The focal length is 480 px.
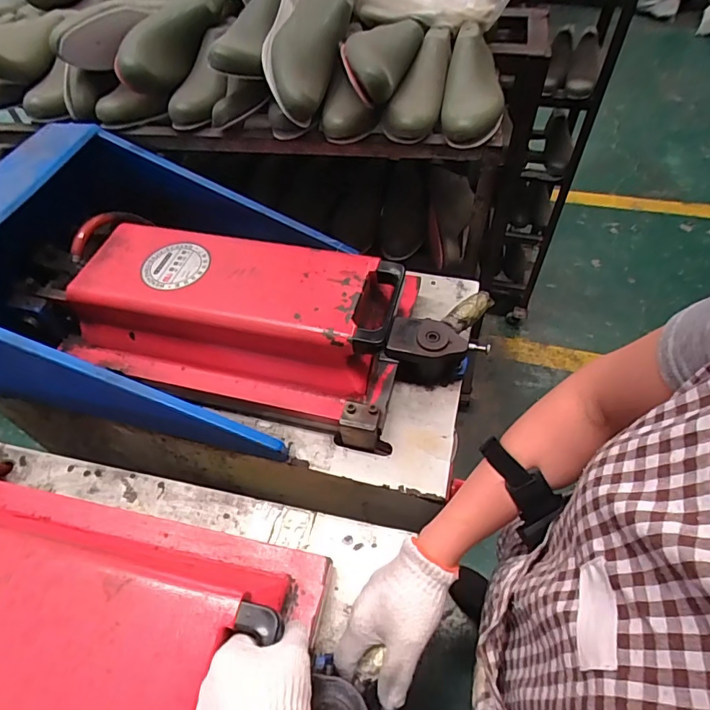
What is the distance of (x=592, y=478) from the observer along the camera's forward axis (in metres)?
0.317

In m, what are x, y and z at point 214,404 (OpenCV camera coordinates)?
(-0.203, 0.072, 0.693)

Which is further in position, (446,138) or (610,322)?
(610,322)

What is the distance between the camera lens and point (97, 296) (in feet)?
2.213

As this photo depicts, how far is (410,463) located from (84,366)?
1.411ft

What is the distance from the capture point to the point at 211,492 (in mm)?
623

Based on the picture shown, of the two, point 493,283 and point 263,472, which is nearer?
point 263,472

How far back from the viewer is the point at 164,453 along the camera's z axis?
740 mm

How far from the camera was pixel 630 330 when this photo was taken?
1892 mm

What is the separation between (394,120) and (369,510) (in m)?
0.579

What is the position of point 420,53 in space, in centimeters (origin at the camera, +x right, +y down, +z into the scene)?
(10.5, -48.8, 77.2)

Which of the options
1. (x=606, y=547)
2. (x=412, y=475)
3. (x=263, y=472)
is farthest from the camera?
(x=263, y=472)

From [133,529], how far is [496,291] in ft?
5.055

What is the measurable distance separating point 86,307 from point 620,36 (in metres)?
1.314

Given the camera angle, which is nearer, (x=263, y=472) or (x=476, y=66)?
(x=263, y=472)

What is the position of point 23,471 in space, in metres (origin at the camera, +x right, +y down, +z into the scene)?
(-0.460, 0.162, 0.664)

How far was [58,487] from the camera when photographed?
2.105 feet

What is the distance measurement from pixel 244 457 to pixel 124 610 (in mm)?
264

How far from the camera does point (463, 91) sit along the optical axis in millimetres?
728

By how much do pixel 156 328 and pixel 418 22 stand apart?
0.648 m

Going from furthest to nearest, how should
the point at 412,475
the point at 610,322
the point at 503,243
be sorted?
1. the point at 610,322
2. the point at 503,243
3. the point at 412,475

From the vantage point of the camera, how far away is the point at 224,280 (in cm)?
68.2

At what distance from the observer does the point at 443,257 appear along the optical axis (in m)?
0.898
